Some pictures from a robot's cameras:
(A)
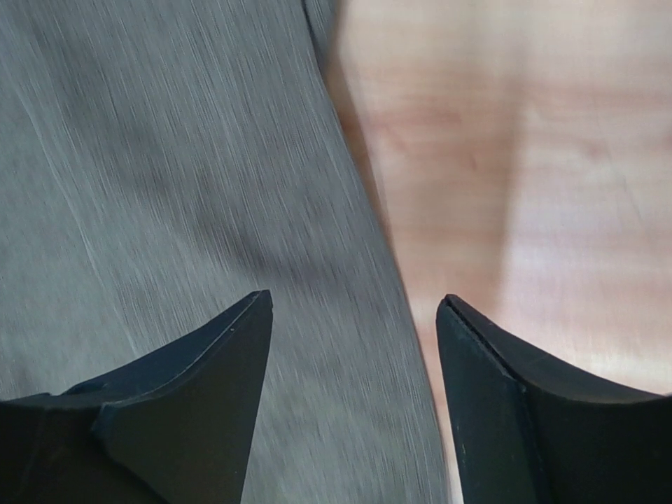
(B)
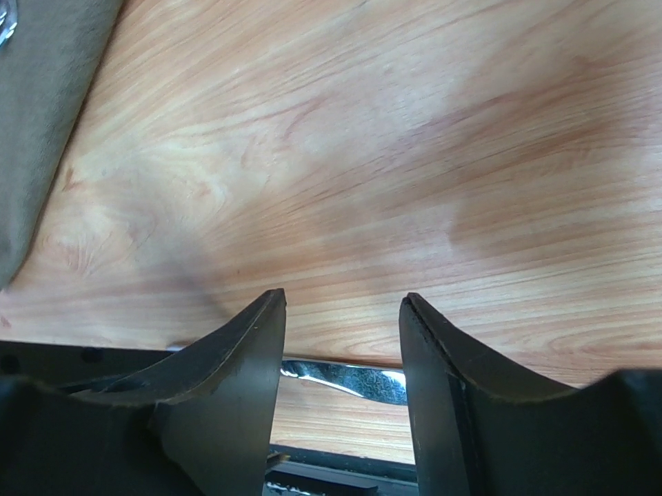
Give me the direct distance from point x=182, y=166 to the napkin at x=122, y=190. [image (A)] 1.4 inches.
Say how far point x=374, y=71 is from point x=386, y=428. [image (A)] 6.5 inches.
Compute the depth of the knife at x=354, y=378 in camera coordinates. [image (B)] 8.8 inches.
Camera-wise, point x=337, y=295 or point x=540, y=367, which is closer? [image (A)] Point x=540, y=367.
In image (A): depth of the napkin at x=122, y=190 8.8 inches.
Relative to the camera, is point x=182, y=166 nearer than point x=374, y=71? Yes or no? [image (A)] No.
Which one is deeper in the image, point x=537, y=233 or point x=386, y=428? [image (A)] Point x=386, y=428.
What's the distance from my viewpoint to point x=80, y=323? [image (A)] 9.9 inches.
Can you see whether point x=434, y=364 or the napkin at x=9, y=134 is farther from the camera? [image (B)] The napkin at x=9, y=134.
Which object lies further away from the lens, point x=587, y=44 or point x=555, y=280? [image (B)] Point x=555, y=280.
